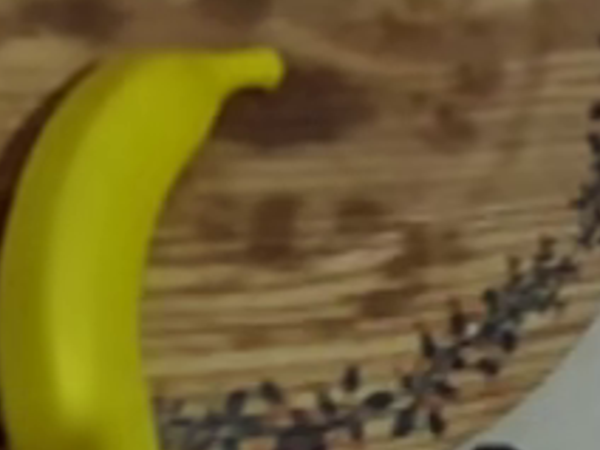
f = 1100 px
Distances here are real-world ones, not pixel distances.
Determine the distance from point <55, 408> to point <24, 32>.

110 mm

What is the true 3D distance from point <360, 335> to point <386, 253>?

27 mm

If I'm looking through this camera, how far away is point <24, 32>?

288 mm

